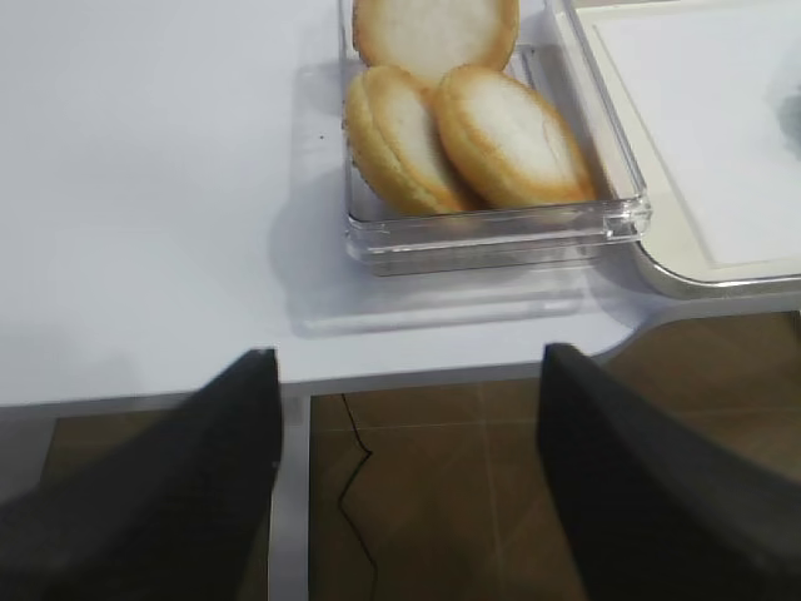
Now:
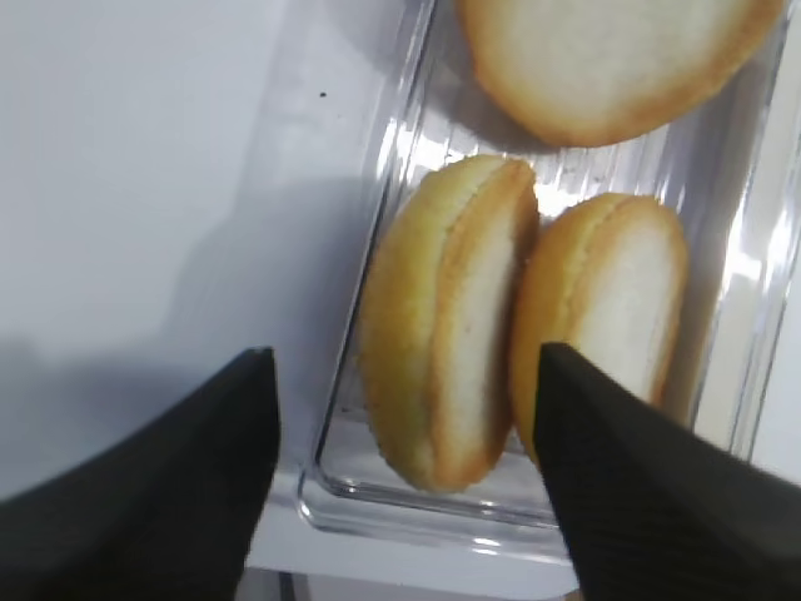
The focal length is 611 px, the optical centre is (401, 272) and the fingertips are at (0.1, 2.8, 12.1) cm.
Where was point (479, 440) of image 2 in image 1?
[437, 175]
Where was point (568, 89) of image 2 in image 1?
[437, 65]
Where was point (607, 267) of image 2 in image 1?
[471, 85]
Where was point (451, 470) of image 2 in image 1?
[415, 170]
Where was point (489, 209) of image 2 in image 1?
[390, 77]
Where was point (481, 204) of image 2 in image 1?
[382, 72]
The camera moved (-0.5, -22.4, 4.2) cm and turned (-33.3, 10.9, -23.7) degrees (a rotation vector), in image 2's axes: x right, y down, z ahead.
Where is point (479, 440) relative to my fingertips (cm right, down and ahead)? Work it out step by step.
Match in image 1: (437, 175)
Lens distortion: small
Corrected for the turn = (437, 175) rotated by (33.3, -10.9, 23.7) degrees = (451, -265)
Shift in y = -265 - 440 = -705 px
Pixels from centre = -265 - 272 = -537 px
Depth = (focal length × move down - pixels from centre × move ahead) / shift = (611 × (-22.4) - (-537) × 4.2) / (-705) = (-13686.4 - (-2255.4)) / (-705) = -11431 / (-705) = 16.2 cm
Right of the camera = (x - centre x) × depth / focal length = (479 - 401) × 16.2 / 611 = 2.1 cm
Down from the camera = (y - centre y) × depth / focal length = (440 - 272) × 16.2 / 611 = 4.5 cm
Offset = (right, down, depth) - fingertips = (2.1, 4.5, 16.2) - (0.1, 2.8, 12.1) = (2.0, 1.7, 4.1) cm
Between the fingers? no
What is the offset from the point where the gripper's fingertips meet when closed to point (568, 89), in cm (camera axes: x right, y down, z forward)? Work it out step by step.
Match in image 1: (437, 65)
Lens distortion: small
Corrected for the turn = (437, 65) rotated by (33.3, -10.9, 23.7) degrees = (529, -460)
Shift in y = -460 - 89 = -549 px
Pixels from centre = -460 - 272 = -732 px
Depth = (focal length × move down - pixels from centre × move ahead) / shift = (611 × (-22.4) - (-732) × 4.2) / (-549) = (-13686.4 - (-3074.4)) / (-549) = -10612 / (-549) = 19.3 cm
Right of the camera = (x - centre x) × depth / focal length = (568 - 401) × 19.3 / 611 = 5.3 cm
Down from the camera = (y - centre y) × depth / focal length = (89 - 272) × 19.3 / 611 = -5.8 cm
Offset = (right, down, depth) - fingertips = (5.3, -5.8, 19.3) - (0.1, 2.8, 12.1) = (5.2, -8.6, 7.2) cm
Between the fingers? no
